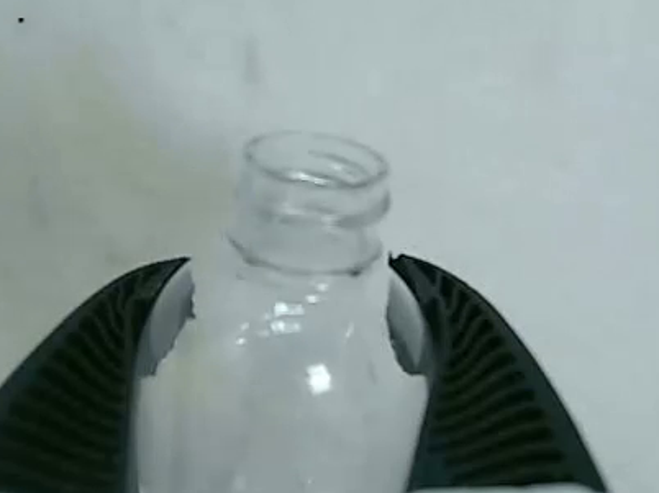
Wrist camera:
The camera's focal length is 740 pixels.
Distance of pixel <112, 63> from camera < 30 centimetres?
Yes
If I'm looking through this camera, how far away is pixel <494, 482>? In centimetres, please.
It's about 8 centimetres away.
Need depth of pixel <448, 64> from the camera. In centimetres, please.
Close to 15 centimetres.
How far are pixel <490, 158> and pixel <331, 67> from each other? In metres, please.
Looks like 0.04 metres.
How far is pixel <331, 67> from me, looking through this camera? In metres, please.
0.15 metres from the camera.
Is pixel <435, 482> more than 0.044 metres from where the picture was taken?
Yes
